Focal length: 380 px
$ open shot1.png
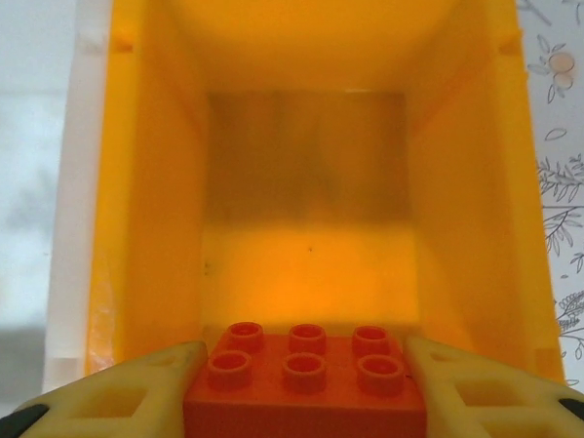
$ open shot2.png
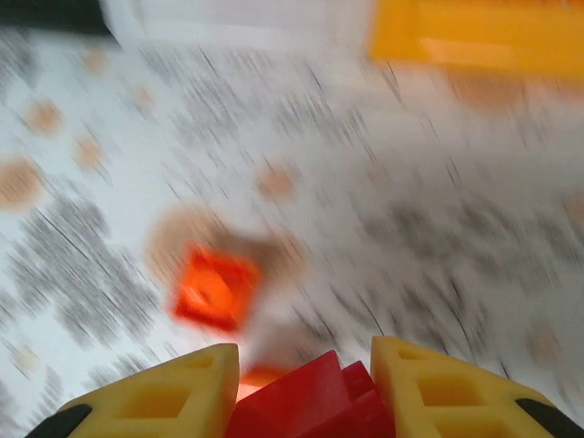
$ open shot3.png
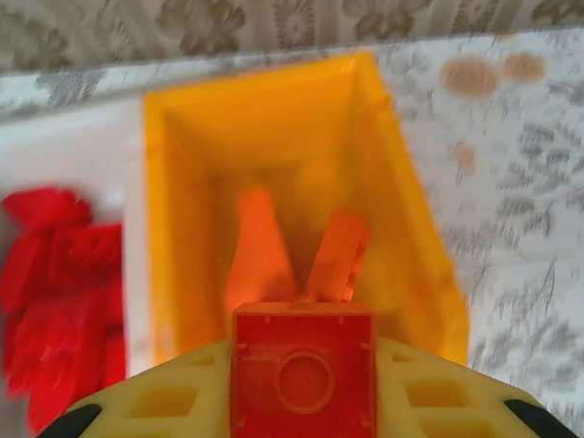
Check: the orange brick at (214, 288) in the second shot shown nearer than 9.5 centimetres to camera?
no

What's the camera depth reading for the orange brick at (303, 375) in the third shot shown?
approx. 7.7 centimetres

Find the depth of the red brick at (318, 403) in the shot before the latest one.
approx. 7.6 centimetres

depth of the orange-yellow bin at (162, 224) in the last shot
approx. 16.5 centimetres

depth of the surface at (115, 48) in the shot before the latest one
approx. 21.6 centimetres

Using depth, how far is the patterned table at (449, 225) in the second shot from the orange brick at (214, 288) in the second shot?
approx. 10.9 centimetres

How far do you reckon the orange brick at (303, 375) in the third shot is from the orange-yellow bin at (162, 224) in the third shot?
approx. 10.9 centimetres

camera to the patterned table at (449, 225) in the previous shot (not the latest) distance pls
approx. 17.2 centimetres

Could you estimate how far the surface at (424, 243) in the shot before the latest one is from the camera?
approx. 17.2 centimetres

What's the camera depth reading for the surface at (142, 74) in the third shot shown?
approx. 30.3 centimetres

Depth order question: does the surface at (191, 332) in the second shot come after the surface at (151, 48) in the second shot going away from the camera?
no

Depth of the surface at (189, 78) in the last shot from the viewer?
approx. 29.7 centimetres

